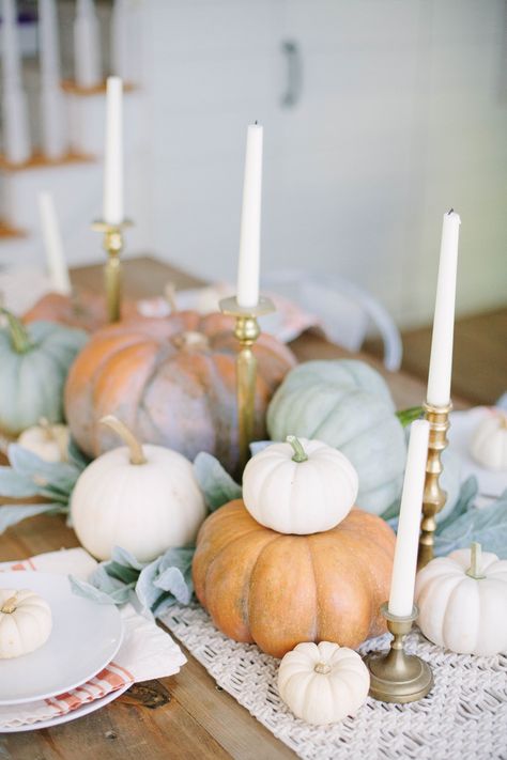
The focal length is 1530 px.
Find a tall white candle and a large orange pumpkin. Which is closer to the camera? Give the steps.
Tall white candle: at (444, 312), depth ≈ 166.6 cm
Large orange pumpkin: at (168, 384), depth ≈ 198.4 cm
Compare the depths: 166.6 < 198.4
Answer: tall white candle
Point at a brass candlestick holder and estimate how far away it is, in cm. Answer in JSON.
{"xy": [245, 365], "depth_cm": 186.7}
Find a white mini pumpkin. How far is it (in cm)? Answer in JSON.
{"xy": [136, 500], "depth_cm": 182.4}
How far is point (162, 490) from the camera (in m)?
1.833
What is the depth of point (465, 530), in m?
1.863
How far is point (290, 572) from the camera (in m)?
1.659
